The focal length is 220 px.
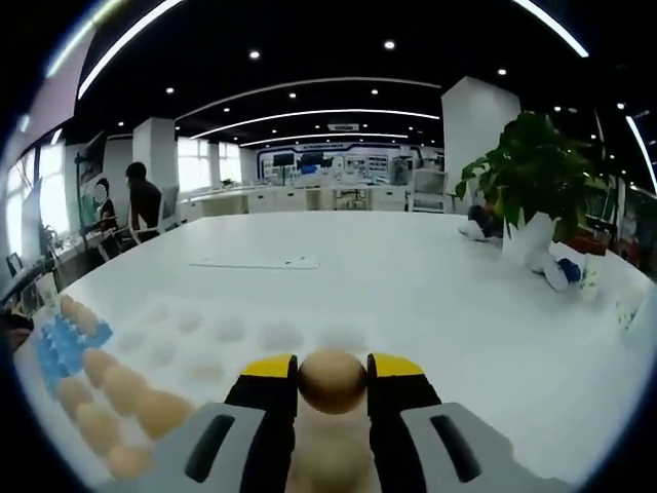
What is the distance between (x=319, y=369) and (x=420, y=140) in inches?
261.14

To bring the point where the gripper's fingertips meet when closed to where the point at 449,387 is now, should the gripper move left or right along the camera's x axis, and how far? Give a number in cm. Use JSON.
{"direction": "right", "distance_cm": 9.1}

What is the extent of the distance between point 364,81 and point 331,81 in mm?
630

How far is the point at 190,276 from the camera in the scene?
353mm

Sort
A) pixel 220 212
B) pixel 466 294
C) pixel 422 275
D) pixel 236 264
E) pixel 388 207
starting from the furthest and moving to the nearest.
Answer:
1. pixel 220 212
2. pixel 388 207
3. pixel 236 264
4. pixel 422 275
5. pixel 466 294

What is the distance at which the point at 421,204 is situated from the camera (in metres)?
2.429

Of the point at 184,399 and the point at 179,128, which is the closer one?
the point at 184,399

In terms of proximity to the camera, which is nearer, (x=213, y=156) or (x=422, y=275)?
(x=422, y=275)

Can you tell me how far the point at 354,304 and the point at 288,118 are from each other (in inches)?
234.77

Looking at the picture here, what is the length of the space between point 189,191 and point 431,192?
5511mm

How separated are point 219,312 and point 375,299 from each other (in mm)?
197

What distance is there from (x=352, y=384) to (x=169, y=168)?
4.976 m

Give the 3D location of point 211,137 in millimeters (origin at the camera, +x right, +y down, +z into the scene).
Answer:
(-3441, -3385, 4869)

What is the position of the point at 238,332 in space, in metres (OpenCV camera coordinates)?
(-0.086, 0.071, 0.178)

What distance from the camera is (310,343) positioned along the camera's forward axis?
0.169m

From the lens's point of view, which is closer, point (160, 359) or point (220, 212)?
point (160, 359)

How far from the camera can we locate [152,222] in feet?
4.799

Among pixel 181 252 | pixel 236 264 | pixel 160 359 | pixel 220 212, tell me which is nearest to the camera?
pixel 160 359

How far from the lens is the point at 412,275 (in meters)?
0.347

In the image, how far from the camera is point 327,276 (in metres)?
0.354

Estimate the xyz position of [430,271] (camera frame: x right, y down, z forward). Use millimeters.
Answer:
(175, 30, 357)

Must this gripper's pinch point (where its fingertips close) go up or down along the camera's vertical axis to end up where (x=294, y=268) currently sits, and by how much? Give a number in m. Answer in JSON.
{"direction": "up", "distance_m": 0.031}

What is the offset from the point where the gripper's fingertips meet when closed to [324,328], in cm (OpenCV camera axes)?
(-1.8, 1.2, 6.3)

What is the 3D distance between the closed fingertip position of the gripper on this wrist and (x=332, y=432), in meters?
0.060

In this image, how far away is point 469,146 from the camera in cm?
234.8

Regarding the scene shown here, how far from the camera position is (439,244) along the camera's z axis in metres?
0.486

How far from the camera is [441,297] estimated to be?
0.279m
